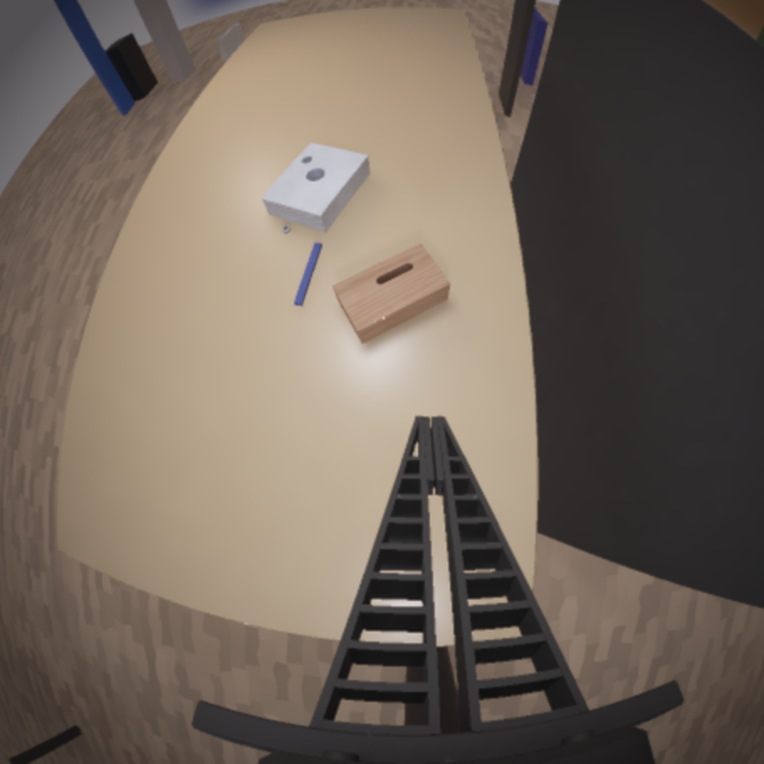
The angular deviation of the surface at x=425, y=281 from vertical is 90°.
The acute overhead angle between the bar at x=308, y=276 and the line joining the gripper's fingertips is 81°.
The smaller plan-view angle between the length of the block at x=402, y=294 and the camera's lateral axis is 29°.
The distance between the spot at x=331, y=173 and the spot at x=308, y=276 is 13.5 centimetres.
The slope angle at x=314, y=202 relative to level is 1°.
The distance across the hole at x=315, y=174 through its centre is 2.4 centimetres.
